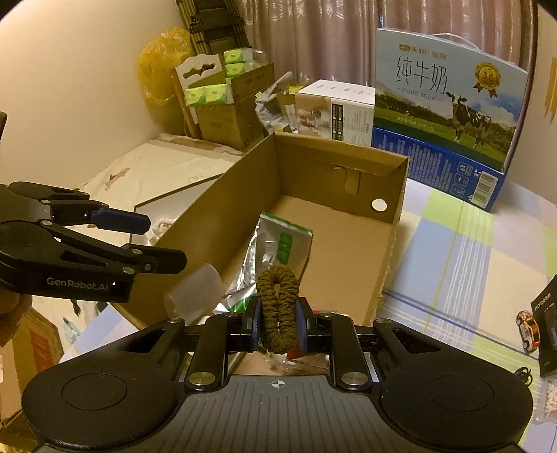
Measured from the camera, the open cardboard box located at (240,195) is 35.9 centimetres away.
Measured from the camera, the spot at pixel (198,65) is 118.5 centimetres away.
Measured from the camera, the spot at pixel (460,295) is 30.0 centimetres away.
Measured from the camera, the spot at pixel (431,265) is 34.0 centimetres away.
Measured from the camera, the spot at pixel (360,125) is 48.0 centimetres away.
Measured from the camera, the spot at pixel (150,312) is 25.0 centimetres away.
